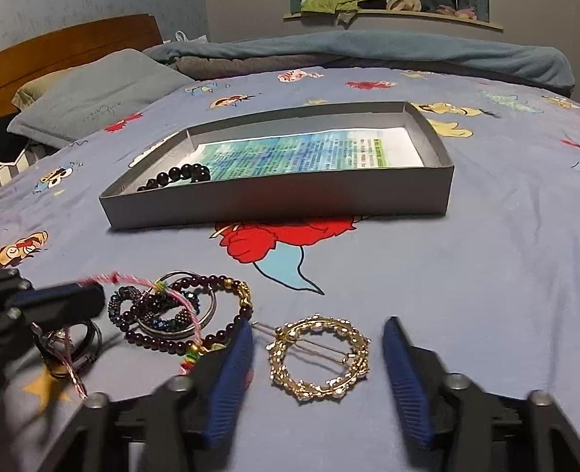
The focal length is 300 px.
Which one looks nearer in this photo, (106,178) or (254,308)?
(254,308)

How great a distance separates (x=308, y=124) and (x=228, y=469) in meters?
0.349

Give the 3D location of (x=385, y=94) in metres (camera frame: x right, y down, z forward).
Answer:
(0.188, -0.293, 0.543)

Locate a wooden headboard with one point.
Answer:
(52, 46)

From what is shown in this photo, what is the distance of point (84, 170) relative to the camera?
43.3 centimetres

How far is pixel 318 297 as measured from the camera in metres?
0.142

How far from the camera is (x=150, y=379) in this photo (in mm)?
115

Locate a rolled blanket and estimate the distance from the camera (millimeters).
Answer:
(368, 51), 920 millimeters

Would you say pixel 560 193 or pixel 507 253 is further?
pixel 560 193

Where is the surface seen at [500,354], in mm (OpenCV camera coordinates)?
(87, 48, 94)

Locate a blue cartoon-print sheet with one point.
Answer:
(513, 274)

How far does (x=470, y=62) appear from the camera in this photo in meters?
0.779

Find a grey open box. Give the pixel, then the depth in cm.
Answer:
(271, 206), 20.5 cm

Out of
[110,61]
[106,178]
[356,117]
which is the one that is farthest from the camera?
[110,61]

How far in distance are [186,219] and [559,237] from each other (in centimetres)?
27.4

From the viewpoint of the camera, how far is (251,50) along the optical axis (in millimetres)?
1038

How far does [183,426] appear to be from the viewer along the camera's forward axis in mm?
61

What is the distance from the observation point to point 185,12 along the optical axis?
5.486 feet

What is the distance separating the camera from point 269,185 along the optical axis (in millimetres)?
195

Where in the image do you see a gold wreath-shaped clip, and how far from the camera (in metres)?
(319, 357), 0.113 metres

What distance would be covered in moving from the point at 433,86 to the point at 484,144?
445 mm

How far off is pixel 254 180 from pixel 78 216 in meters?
0.260

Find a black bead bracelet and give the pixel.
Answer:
[178, 176]
